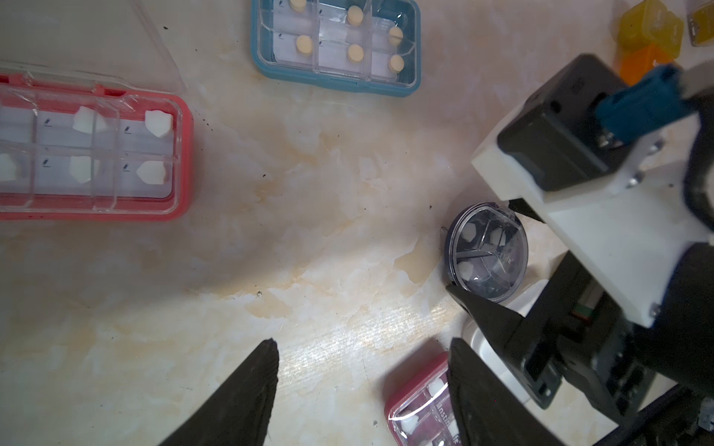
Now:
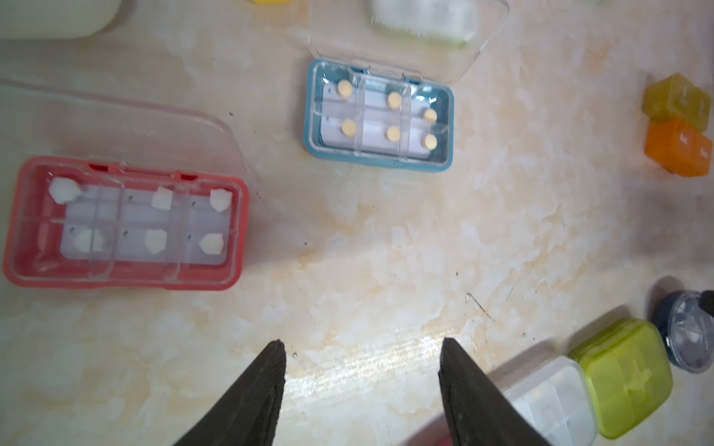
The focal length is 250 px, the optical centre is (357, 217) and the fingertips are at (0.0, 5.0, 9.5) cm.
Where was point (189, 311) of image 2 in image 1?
[133, 249]
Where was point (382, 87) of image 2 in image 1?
[342, 2]
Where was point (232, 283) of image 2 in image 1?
[179, 213]
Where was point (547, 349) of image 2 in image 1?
[530, 275]
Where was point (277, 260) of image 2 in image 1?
[233, 193]
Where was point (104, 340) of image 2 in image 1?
[34, 283]
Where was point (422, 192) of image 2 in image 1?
[391, 121]
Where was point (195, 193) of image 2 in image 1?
[127, 116]
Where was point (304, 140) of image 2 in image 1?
[253, 56]
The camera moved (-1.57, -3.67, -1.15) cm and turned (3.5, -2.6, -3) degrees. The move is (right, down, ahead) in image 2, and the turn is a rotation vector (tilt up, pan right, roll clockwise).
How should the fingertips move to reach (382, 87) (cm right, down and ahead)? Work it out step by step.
In image 1: (342, 2)
Lens distortion: small
Corrected for the turn = (342, 2) rotated by (-3.5, 2.6, 3) degrees = (364, 27)
Shift in y = 27 − 87 = -60 px
Pixels from centre = 27 − 217 = -190 px
Depth = (focal length × move down − pixels from centre × move ahead) ÷ shift = (250 × (-3.67) − (-190) × (-1.15)) ÷ (-60) = (-917.5 − 218.5) ÷ (-60) = -1136 ÷ (-60) = 18.9 cm
Right of the camera ≈ 1.9 cm
Down from the camera ≈ -9.3 cm
Offset = (right, down, depth) − fingertips = (1.9, -9.3, 18.9) − (0.0, 5.0, 9.5) = (1.9, -14.3, 9.4) cm
Between the fingers? no
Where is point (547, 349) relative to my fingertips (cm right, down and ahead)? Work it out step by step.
In image 1: (530, 275)
Lens distortion: small, but non-square pixels can throw off triangulation
Depth ≈ 22.4 cm
Right of the camera ≈ 17.1 cm
Down from the camera ≈ 11.2 cm
Offset = (right, down, depth) − fingertips = (17.1, 11.2, 22.4) − (0.0, 5.0, 9.5) = (17.1, 6.2, 12.9) cm
Between the fingers? no
